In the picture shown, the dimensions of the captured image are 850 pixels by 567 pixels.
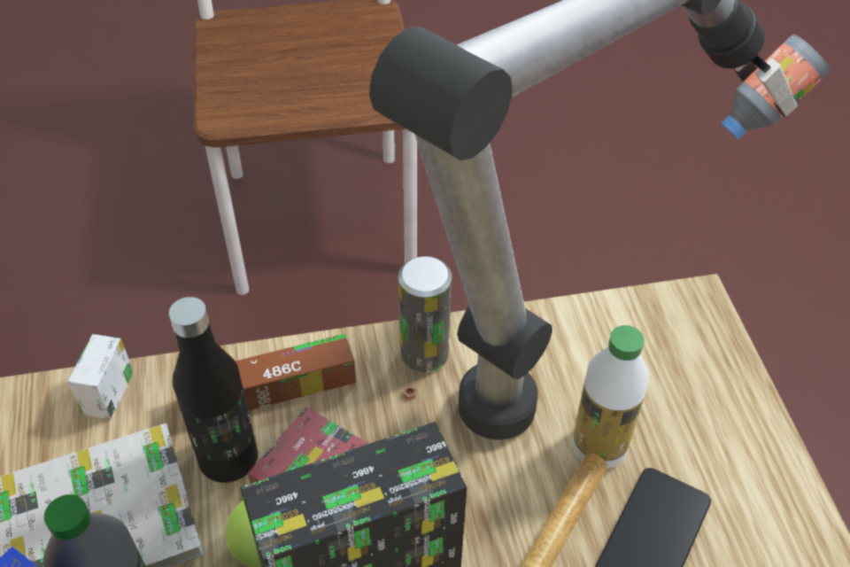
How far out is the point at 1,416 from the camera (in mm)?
1023

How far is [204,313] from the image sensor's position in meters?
0.818

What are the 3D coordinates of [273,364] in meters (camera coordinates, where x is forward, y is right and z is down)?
(1.019, -0.157, 0.084)

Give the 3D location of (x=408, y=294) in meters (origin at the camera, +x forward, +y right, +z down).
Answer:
(0.968, -0.016, 0.011)

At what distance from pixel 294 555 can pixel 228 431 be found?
228 millimetres

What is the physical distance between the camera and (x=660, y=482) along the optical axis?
0.968 m

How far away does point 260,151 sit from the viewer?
2507 millimetres

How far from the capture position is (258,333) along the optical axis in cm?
212.5

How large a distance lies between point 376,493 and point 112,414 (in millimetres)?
410

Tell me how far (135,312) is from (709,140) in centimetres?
148.3

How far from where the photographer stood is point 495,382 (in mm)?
958

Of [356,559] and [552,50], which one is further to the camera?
[356,559]

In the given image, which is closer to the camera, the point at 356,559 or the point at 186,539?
the point at 356,559

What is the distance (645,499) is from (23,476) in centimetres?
60.3

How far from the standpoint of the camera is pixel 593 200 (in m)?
2.397

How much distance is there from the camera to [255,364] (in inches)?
40.10

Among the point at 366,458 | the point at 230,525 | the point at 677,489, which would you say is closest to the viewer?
the point at 366,458

